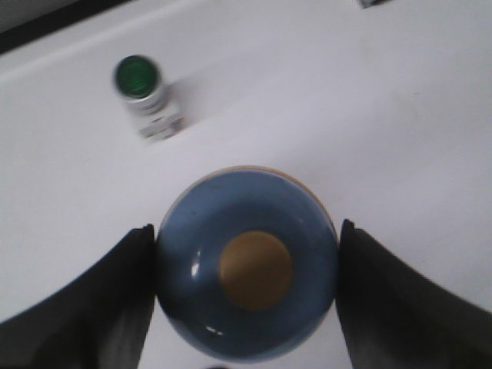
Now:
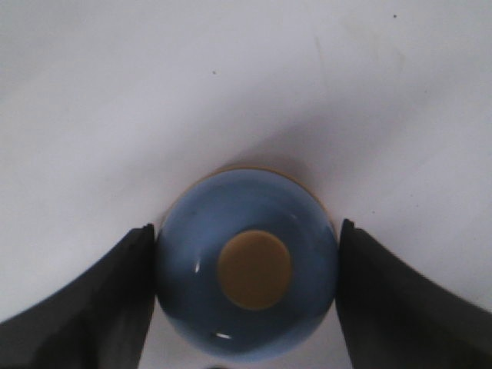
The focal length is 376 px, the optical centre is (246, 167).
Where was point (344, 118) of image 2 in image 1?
[392, 141]
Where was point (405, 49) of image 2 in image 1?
[427, 111]
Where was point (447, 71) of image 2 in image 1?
[447, 126]
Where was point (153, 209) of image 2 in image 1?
[294, 171]
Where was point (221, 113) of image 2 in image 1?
[331, 130]
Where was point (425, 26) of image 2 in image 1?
[438, 101]
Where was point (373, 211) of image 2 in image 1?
[402, 189]
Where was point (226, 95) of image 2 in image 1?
[334, 122]
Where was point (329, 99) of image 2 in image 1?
[385, 131]
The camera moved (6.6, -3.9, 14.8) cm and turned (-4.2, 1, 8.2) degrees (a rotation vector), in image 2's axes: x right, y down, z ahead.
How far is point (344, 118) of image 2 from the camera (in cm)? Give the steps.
Match in image 1: (392, 141)
Lens distortion: small
With the camera's turn undone = (392, 141) rotated by (4.2, -1, -8.2) degrees = (379, 93)
Parallax in x = 379 - 344 = 35 px
Pixels from centre = 379 - 246 = 133 px
Depth = (focal length * move right - pixels from centre * move ahead) / parallax = (376 * 6.6 - 133 * 14.8) / 35 = (2481.6 - 1968.4) / 35 = 513.2 / 35 = 14.7 cm
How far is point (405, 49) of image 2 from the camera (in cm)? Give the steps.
Match in image 1: (427, 111)
Lens distortion: small
With the camera's turn undone = (427, 111) rotated by (4.2, -1, -8.2) degrees = (410, 58)
Parallax in y = 58 - 49 = 9 px, too small to triangulate
Estimated depth ~ 15.9 cm
